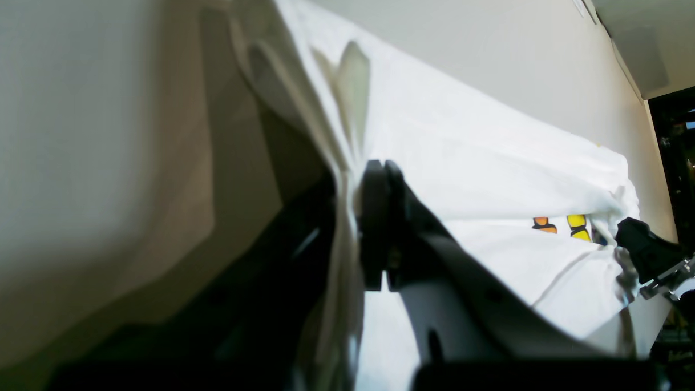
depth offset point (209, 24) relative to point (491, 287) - 0.059 m
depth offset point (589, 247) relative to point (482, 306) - 0.269 m
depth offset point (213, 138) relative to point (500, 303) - 0.059 m
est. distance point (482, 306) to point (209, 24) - 0.136 m
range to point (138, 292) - 0.100 m
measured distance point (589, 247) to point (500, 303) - 0.359 m
